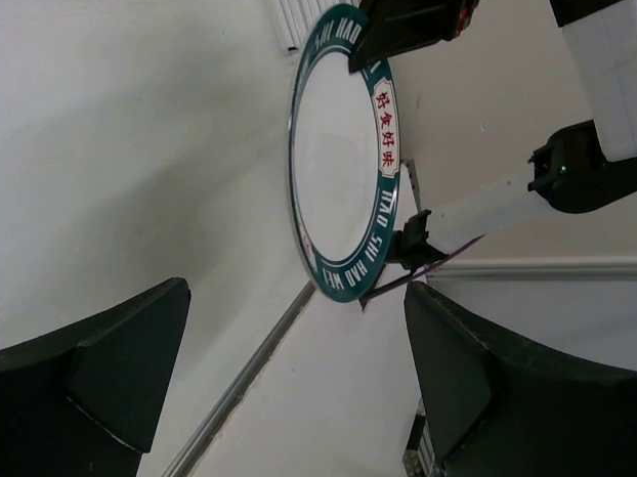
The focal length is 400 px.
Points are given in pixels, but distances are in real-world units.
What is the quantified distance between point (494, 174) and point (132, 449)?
0.960 meters

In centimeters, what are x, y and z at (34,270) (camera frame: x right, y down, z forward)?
(-20.5, 2.3, 28.3)

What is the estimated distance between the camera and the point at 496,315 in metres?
1.101

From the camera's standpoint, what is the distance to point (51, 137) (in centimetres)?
29.9

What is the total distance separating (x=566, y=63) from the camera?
754mm

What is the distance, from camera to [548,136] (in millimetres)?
833

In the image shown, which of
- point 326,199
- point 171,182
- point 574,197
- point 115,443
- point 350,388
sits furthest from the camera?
point 350,388

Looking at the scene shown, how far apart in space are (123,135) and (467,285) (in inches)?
37.86

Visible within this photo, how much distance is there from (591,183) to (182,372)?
480 mm

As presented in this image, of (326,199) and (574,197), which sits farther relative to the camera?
(574,197)

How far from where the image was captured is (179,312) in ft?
0.463

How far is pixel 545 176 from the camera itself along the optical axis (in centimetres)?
48.4

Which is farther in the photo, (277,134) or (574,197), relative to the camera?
(277,134)

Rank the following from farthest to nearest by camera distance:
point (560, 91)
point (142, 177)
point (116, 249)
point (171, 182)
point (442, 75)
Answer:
point (442, 75), point (560, 91), point (171, 182), point (142, 177), point (116, 249)

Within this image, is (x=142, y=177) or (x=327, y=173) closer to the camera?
(x=327, y=173)

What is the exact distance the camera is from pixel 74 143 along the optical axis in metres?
0.313

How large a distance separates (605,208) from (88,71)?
936 millimetres

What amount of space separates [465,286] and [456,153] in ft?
1.220

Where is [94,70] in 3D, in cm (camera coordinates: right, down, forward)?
(-18.8, -14.1, 33.1)

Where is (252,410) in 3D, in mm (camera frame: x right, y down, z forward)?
(-77, 201, 463)

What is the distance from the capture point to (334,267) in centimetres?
25.4

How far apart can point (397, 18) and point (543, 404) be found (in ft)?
0.860

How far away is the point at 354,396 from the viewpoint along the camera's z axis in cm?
68.5
